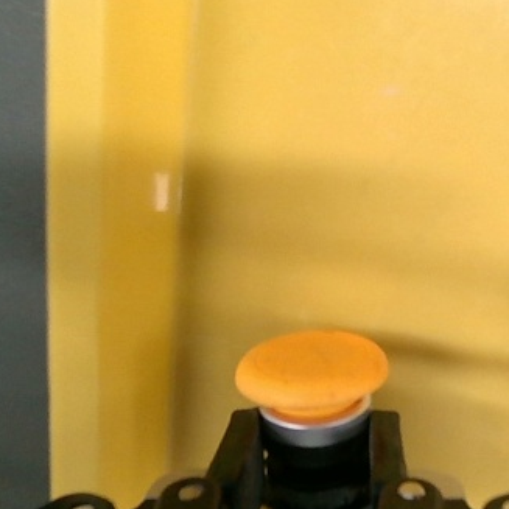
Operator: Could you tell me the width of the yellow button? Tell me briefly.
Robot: Looks like 3.8 centimetres.
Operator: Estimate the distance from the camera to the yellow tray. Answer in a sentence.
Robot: Its depth is about 16.2 centimetres.
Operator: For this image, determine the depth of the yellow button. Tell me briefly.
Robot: Around 14.6 centimetres.
